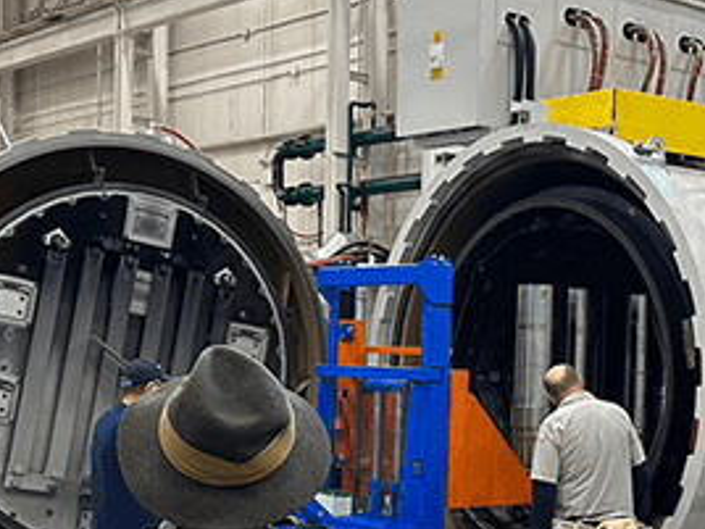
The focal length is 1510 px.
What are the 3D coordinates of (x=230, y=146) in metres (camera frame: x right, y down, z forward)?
(-1.21, -1.19, 15.60)

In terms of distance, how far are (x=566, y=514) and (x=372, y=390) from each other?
3.55 ft

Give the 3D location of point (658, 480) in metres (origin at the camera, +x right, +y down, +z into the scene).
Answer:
(1.40, 0.99, 6.78)

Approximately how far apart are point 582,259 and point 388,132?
4436 millimetres

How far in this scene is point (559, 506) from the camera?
20.1ft

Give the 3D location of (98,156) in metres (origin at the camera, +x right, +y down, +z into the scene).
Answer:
(-1.09, -0.46, 6.78)

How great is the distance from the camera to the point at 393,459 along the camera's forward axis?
21.4 feet

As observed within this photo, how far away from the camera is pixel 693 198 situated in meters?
6.21

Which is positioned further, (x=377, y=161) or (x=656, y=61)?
(x=377, y=161)

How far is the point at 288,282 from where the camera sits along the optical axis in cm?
702

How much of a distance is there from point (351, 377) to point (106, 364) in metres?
1.29

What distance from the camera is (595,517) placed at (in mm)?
5794

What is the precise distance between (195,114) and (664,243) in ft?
33.6

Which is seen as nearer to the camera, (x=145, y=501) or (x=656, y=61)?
(x=145, y=501)

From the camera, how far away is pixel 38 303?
673 cm

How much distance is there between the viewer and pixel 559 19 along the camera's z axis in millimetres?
7896

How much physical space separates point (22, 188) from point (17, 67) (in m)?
10.8

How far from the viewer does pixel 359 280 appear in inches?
251

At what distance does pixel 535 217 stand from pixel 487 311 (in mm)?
765

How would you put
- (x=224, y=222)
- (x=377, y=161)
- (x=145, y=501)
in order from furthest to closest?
(x=377, y=161) → (x=224, y=222) → (x=145, y=501)

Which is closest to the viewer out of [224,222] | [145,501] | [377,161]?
[145,501]

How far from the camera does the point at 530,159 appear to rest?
7.11 m
